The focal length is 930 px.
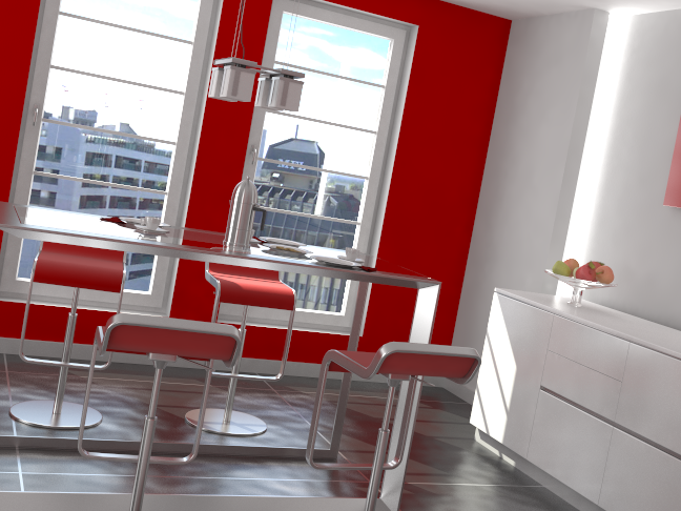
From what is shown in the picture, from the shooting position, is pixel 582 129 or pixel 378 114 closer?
pixel 582 129

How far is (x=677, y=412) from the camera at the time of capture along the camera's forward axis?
3.79m

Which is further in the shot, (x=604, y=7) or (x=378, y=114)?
(x=378, y=114)

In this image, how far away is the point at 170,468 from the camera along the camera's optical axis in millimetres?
4045

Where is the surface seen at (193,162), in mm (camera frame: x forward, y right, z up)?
(5747, -893, 570)

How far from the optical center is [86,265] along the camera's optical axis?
4.34 metres

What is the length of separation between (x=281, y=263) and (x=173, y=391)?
2.00 m

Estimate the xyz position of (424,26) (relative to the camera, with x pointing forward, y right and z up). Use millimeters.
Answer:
(6103, 552, 1512)

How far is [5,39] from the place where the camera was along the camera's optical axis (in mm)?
5230

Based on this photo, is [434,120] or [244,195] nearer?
[244,195]

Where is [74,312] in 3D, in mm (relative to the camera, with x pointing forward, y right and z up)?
(4455, -1242, -266)

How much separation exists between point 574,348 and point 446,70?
246cm

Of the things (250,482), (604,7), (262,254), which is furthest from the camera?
(604,7)

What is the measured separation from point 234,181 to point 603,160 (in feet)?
7.42

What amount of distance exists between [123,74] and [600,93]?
2.89 metres

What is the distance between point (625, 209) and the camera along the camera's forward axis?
5.29 m

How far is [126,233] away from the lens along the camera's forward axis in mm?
3528

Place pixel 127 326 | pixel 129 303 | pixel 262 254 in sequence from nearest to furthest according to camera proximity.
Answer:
pixel 127 326 → pixel 262 254 → pixel 129 303

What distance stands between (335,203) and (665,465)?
3.01 m

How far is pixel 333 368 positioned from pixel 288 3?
3.16 metres

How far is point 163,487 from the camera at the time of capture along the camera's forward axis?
3.82 metres

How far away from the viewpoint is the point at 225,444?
14.7 feet

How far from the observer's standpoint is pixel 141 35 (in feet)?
18.4
